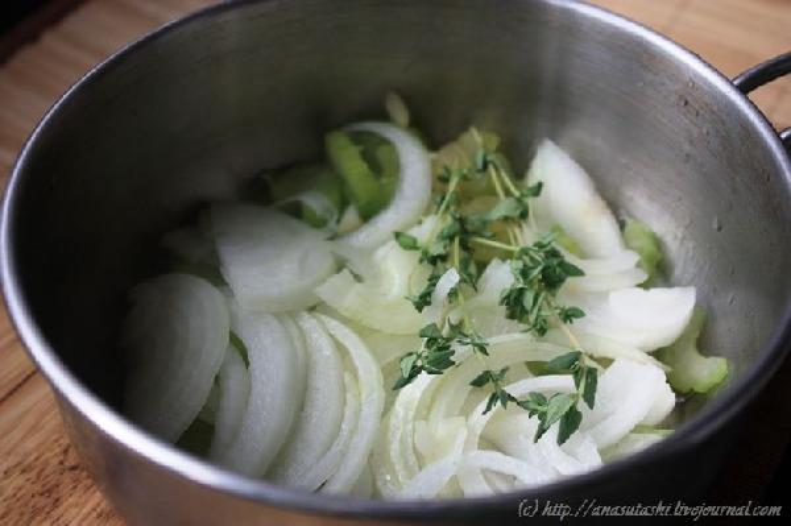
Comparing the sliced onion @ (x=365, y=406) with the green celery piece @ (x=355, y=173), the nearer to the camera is the sliced onion.
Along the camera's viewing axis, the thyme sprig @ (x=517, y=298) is 0.340 m out.
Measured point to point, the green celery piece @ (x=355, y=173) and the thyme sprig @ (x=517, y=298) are 0.066 m apart.
